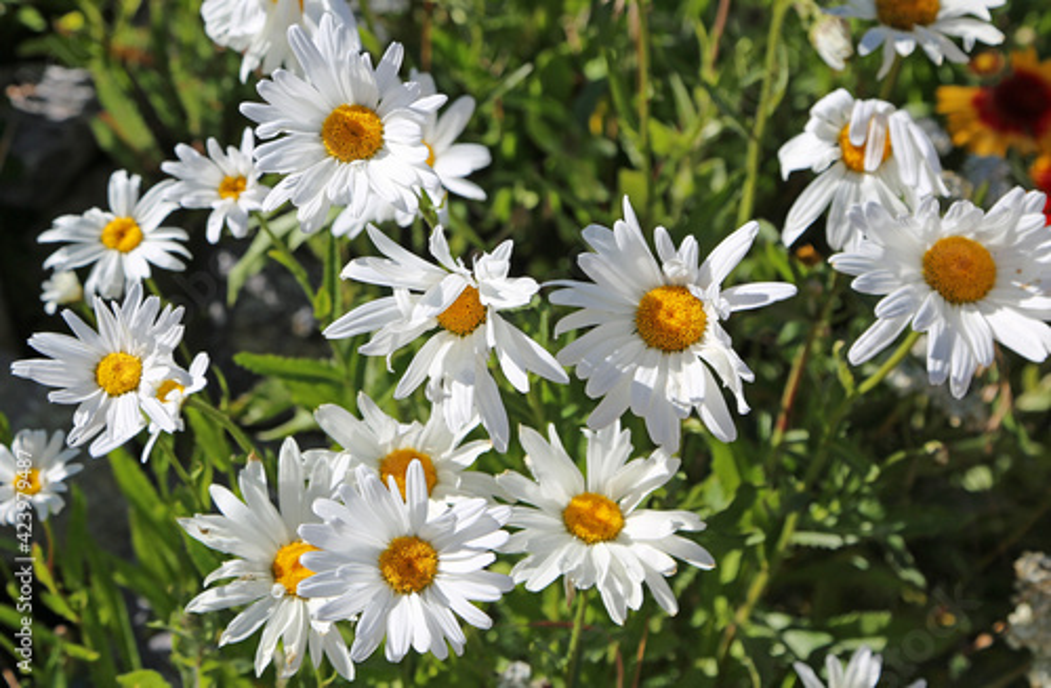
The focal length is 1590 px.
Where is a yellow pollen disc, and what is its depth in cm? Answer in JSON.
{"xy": [671, 318], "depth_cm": 40.2}
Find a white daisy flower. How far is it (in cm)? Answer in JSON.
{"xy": [658, 327], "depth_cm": 40.3}
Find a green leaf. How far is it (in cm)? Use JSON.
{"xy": [291, 367], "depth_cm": 50.1}
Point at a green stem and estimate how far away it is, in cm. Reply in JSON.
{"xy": [804, 489], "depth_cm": 48.7}
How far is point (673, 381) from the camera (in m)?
0.400
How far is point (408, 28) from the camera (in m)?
0.636
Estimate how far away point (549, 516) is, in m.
0.416
